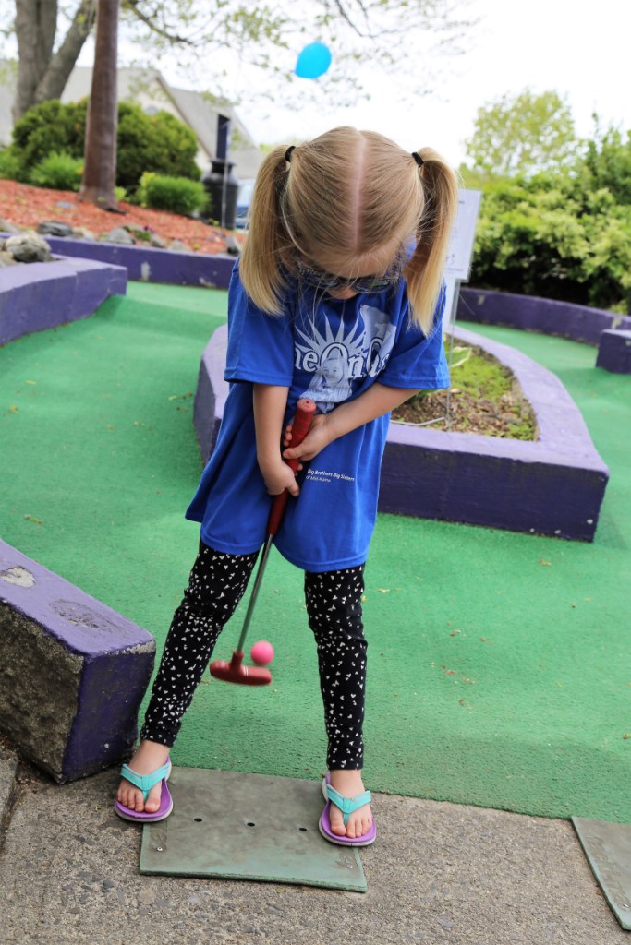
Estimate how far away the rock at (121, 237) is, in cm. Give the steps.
Edge pixels: (105, 234), (133, 239)
True span ≈ 35.0 cm
Apparent span = √((133 - 105)² + (239 - 234)²) = 28 px
Focal length ≈ 930 px
Depth = focal length · true span / apparent span = 930 · 35.0 / 28 = 1162.5 cm
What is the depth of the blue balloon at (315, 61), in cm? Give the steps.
Edge pixels: (313, 42), (313, 80)
True span ≈ 17.1 cm
Apparent span = 80 - 42 = 38 px
Depth = focal length · true span / apparent span = 930 · 17.1 / 38 = 418.5 cm
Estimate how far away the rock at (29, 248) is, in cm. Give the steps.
Edge pixels: (0, 249), (49, 245)
True span ≈ 38.1 cm
Apparent span = √((49 - 0)² + (249 - 245)²) = 49 px
Depth = focal length · true span / apparent span = 930 · 38.1 / 49 = 723.1 cm
